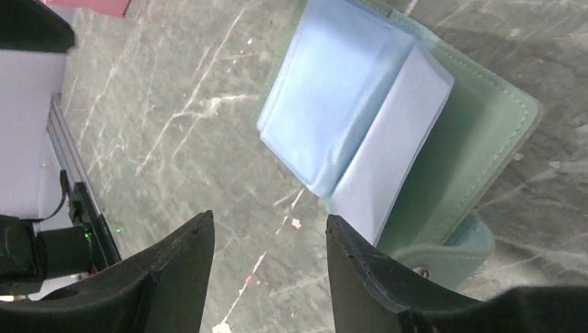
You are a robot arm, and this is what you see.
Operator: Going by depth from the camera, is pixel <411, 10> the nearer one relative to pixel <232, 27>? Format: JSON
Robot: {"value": true}
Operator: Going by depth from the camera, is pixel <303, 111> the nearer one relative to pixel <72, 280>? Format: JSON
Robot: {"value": true}
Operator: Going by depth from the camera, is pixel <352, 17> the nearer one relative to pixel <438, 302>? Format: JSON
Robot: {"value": false}
